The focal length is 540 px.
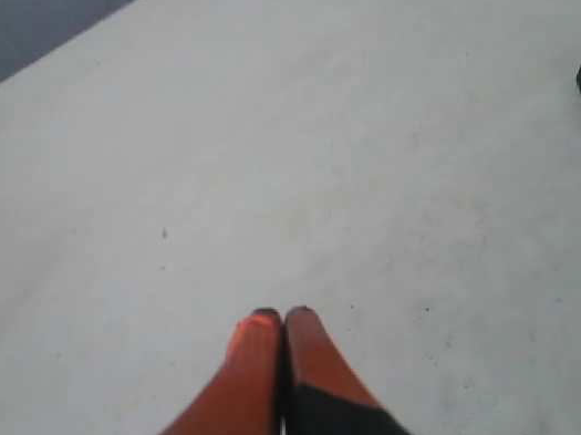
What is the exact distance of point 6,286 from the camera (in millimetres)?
429

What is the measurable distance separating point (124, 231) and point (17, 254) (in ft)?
0.303

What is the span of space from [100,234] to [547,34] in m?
0.378

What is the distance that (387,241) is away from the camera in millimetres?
382

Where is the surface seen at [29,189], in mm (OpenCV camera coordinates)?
(-223, -24, 462)

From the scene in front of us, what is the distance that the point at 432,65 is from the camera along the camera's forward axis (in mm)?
429

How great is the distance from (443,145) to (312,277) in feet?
0.447

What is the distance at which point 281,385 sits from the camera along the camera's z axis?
101 mm

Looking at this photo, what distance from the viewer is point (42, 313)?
413mm

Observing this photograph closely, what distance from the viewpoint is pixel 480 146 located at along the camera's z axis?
0.395 metres

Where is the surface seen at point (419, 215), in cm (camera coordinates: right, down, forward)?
(9.1, -0.2, 38.5)

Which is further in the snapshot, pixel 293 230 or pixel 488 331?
pixel 293 230

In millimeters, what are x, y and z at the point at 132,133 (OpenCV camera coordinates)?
(-136, -72, 464)

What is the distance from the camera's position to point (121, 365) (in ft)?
1.264

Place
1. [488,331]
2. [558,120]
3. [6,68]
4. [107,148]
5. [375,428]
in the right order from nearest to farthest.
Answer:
[375,428], [488,331], [558,120], [107,148], [6,68]

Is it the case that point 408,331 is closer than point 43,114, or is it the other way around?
point 408,331

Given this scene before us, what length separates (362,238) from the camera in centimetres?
38.7

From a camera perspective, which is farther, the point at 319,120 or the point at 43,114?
the point at 43,114

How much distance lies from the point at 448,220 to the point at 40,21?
482 mm

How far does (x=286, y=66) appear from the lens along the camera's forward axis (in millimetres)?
458

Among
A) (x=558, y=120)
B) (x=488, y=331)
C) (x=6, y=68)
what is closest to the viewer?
(x=488, y=331)

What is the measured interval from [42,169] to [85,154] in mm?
40

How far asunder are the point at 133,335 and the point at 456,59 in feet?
1.055
